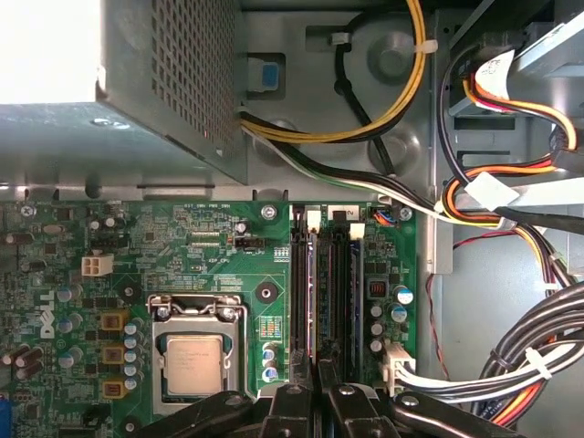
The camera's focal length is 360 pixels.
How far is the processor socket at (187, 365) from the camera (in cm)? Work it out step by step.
Real size ≈ 3.1 cm
Edges: (165, 365), (223, 365)
Size in pixels = 223 − 165 = 58 px
Depth = focal length × real size / size in pixels = 360 × 3.1 / 58 = 19.2 cm
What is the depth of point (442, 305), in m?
0.204
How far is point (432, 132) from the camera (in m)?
0.199
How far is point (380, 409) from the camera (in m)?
0.106
